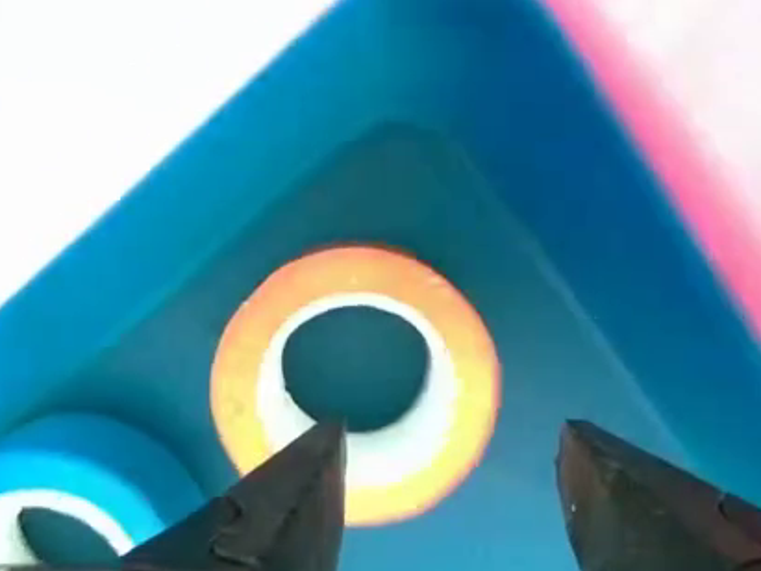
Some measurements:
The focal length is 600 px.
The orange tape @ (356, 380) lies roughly 51 mm from the fingertips.
